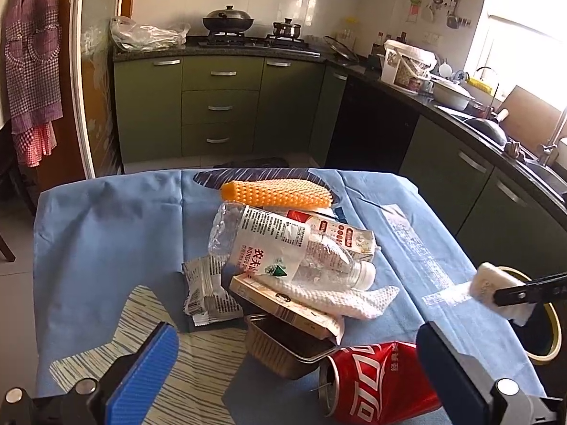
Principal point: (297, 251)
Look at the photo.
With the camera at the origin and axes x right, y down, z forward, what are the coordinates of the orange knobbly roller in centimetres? -1.1, -6.6, 37.0
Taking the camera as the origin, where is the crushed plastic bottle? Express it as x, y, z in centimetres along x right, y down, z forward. -3.2, -0.2, 28.2
